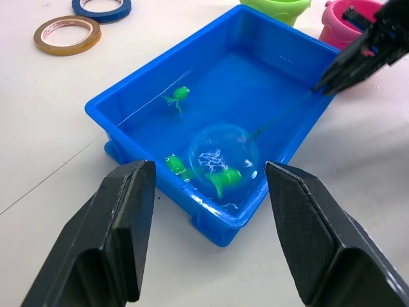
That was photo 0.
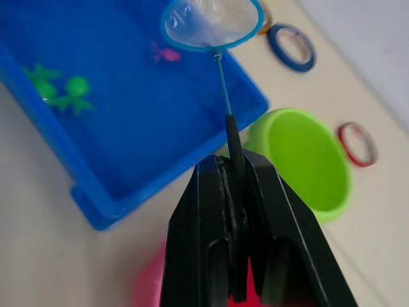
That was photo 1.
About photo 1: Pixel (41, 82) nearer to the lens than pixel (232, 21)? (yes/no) No
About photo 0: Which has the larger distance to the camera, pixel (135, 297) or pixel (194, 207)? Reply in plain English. Pixel (194, 207) is further away.
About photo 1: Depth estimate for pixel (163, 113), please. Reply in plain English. Looks like 280 millimeters.
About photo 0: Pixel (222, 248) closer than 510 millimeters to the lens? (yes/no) Yes
